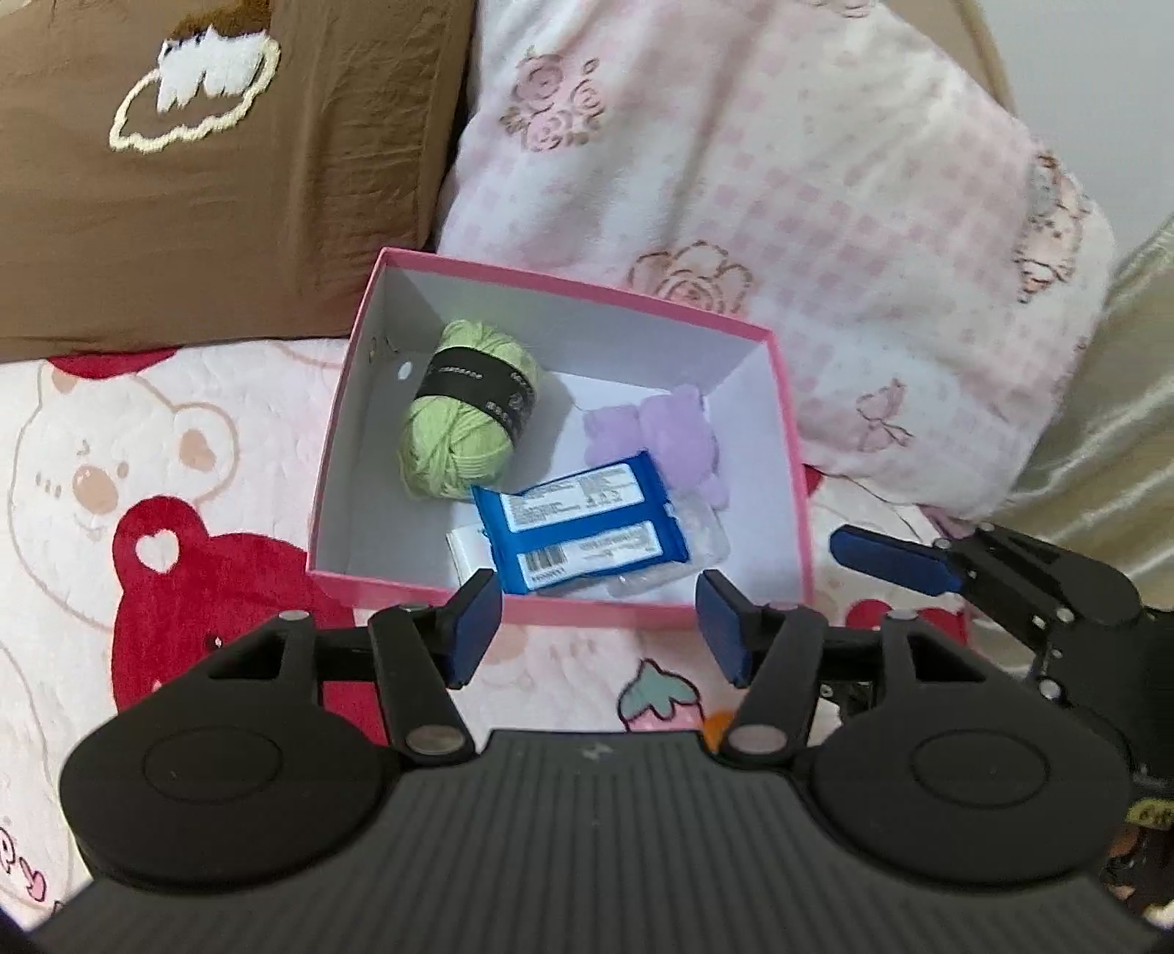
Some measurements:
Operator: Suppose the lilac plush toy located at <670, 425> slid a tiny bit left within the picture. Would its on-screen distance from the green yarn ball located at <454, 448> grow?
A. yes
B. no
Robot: B
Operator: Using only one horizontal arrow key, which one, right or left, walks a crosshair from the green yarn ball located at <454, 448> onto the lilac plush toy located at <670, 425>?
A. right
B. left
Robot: A
